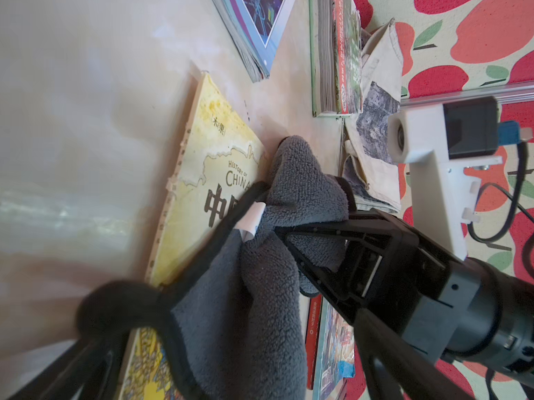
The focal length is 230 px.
Please give the three-axis offset from the jaws to the book at pixel (218, 169). Answer in mm. Use a full sentence.
Answer:
The gripper-frame move from the fingertips to the book at pixel (218, 169) is 14 millimeters left, 33 millimeters up and 66 millimeters forward.
does the gripper need to shift right to line up with the cloth at pixel (272, 271)
Answer:
Yes.
What is the forward (approach-axis) distance from the jaw tips to the cloth at pixel (272, 271) in mm? Use a full sentence.
Answer:
To be level with the cloth at pixel (272, 271), the gripper must still advance 39 millimeters.
